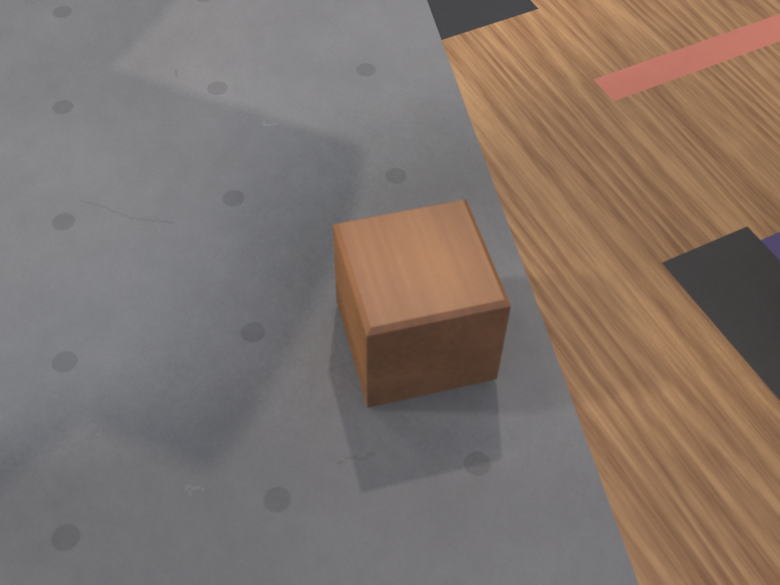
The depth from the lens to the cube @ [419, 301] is 22.9 cm.
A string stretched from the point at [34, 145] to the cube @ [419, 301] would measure 14.8 cm.
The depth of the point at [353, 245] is 23.9 cm.
